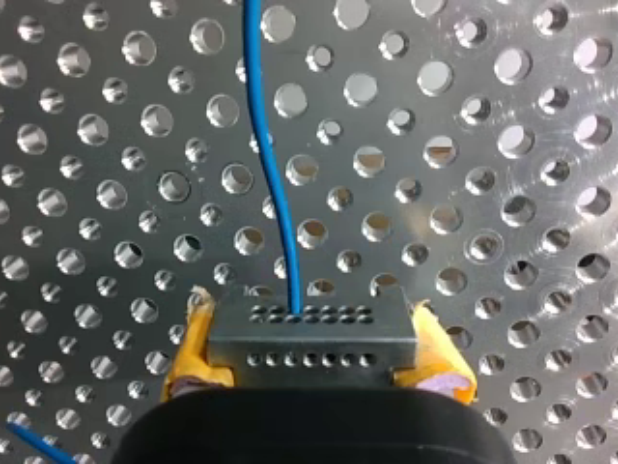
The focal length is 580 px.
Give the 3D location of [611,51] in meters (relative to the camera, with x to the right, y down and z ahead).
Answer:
(0.078, -0.047, 0.153)

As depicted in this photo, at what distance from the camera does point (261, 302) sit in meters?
0.126

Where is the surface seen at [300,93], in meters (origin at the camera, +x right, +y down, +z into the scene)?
(-0.002, -0.039, 0.165)

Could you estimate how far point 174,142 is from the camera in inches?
6.81

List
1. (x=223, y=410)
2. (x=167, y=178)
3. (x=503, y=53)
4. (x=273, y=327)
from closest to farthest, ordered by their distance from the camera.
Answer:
(x=223, y=410), (x=273, y=327), (x=503, y=53), (x=167, y=178)

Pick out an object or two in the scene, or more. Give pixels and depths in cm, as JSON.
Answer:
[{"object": "counter", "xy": [35, 194], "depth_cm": 18.3}, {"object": "grey connector", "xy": [311, 323], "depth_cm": 11.8}]

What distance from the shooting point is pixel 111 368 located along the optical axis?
20.2 cm

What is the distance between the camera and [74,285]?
0.193 meters

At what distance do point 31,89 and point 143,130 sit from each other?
0.114ft

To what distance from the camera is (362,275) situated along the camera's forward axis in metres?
0.181

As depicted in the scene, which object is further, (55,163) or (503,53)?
(55,163)

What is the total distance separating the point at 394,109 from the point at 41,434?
0.569ft

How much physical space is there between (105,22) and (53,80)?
2.3 cm

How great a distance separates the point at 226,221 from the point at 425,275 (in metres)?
0.064

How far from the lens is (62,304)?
19.6cm

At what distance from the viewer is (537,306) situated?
178 millimetres

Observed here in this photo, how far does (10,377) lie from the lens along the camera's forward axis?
0.208 metres

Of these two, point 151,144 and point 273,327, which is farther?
point 151,144
